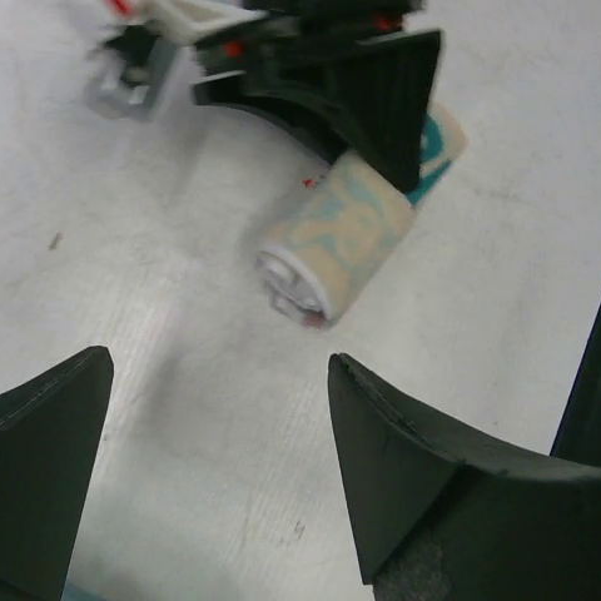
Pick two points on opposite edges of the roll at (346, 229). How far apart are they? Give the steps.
Physical size ~ 14.9 cm
Edge pixels: (273, 306), (453, 119)
Apparent size = sqrt((453 - 273)**2 + (306 - 119)**2) = 260 px
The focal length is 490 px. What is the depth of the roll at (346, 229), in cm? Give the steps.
Depth = focal length * physical size / apparent size = 490 * 14.9 / 260 = 28.1 cm
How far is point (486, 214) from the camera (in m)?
0.33
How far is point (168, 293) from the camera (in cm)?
30.7
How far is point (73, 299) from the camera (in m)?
0.30
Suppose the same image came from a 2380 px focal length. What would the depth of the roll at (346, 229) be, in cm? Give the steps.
Depth = focal length * physical size / apparent size = 2380 * 14.9 / 260 = 136.4 cm
